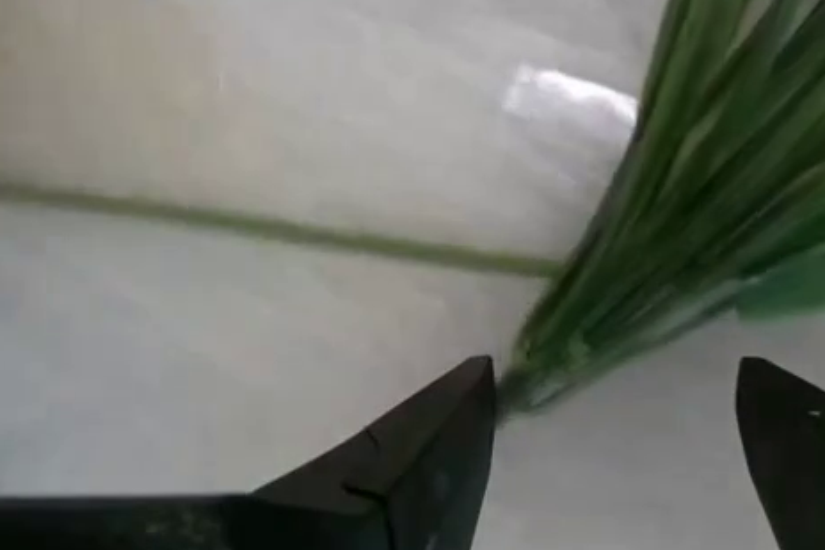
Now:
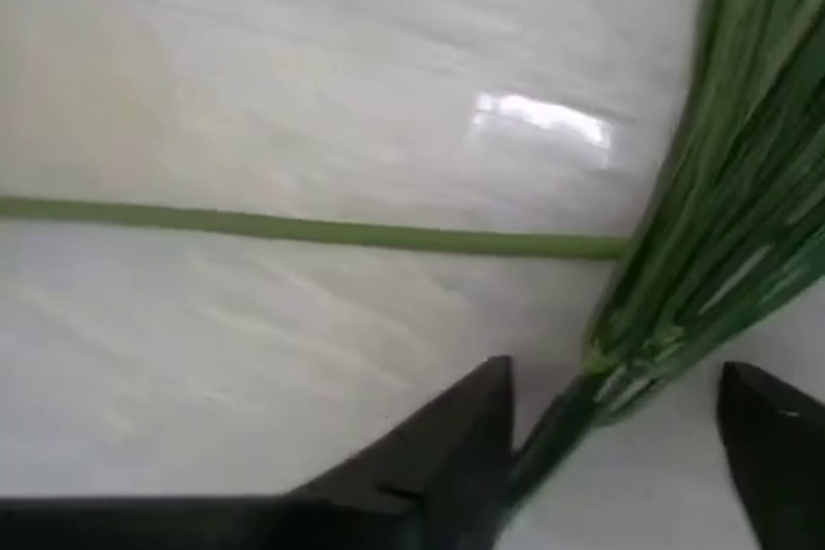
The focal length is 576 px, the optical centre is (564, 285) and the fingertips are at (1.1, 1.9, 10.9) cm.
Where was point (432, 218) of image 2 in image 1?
[428, 229]
